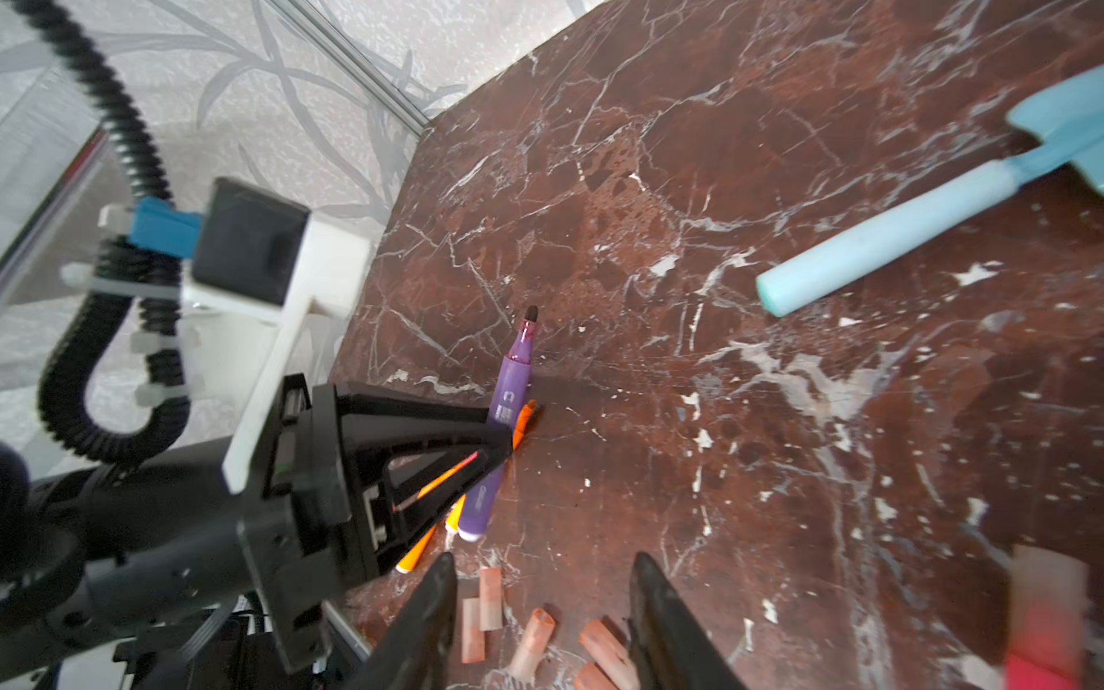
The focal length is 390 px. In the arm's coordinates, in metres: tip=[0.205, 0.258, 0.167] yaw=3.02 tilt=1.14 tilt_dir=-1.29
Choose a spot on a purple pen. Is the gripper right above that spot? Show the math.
Purple pen: at (508, 401)
Going straight down, the gripper lands at: (733, 577)
Gap right in the picture ~ -0.056 m
Gap up in the picture ~ 0.071 m
Picture right, in the arm's axes = (cos(yaw), sin(yaw)) = (cos(3.02), sin(3.02)) = (-0.993, 0.121)
Picture up, in the arm's axes = (-sin(yaw), cos(yaw)) = (-0.121, -0.993)
Move = gap right * picture right + gap up * picture up = -0.056 * (-0.993, 0.121) + 0.071 * (-0.121, -0.993) = (0.047, -0.077) m
New position = tip + move = (0.205, 0.258) + (0.047, -0.077) = (0.252, 0.181) m
Distance to move = sqrt(0.047**2 + (-0.077)**2) = 0.090 m
Lined up (within 0.02 m)? 0.090 >= 0.02, so no
